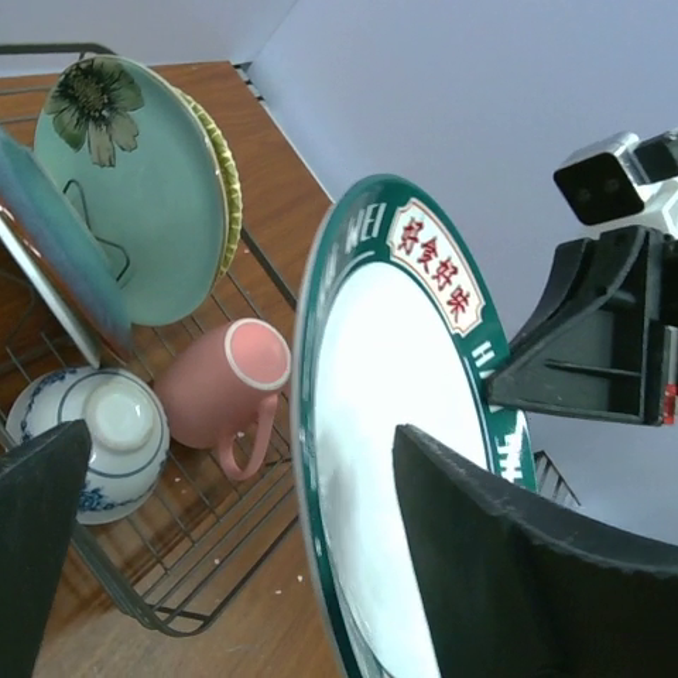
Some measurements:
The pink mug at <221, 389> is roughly 8.6 centimeters across.
